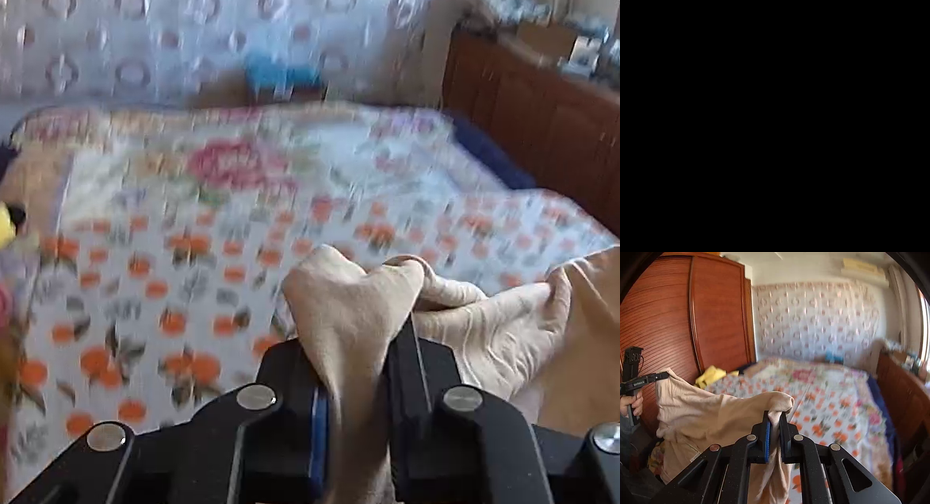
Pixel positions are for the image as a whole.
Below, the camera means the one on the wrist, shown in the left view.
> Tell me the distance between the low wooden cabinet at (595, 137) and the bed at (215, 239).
1.517 m
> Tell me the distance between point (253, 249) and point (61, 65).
1.773 m
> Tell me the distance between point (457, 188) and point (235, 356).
0.965 m
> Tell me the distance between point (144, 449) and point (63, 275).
0.377 m
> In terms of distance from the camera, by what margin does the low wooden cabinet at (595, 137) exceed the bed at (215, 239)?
0.995 m
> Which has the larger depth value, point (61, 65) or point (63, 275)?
point (61, 65)
